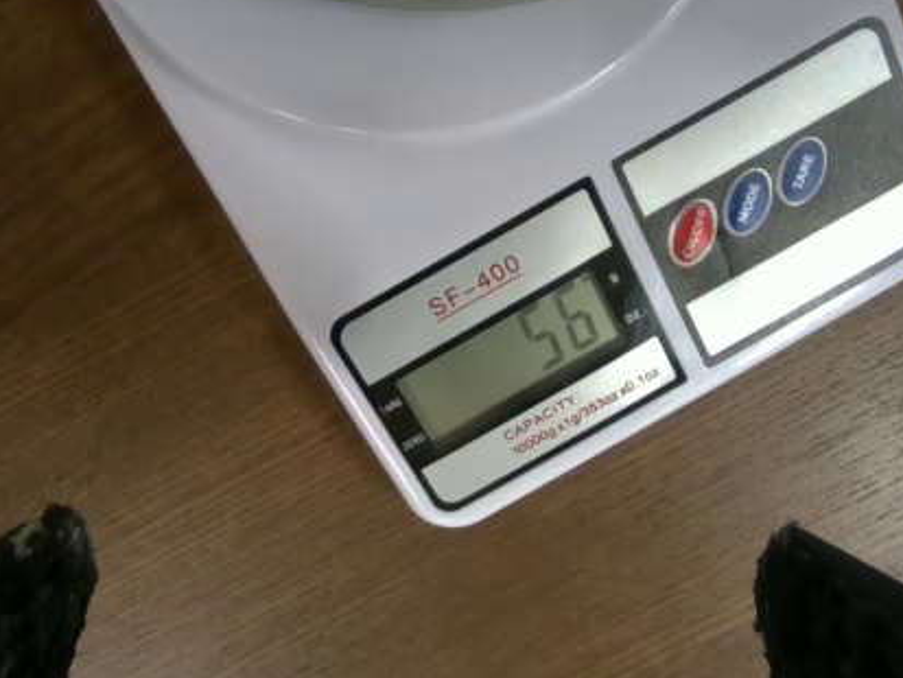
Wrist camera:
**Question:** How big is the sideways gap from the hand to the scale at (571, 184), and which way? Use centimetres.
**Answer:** Probably 3.0 cm right.

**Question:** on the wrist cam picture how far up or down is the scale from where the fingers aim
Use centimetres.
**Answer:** The scale is 2.8 cm up.

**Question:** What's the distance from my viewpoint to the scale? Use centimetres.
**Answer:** Looks like 15.8 cm.

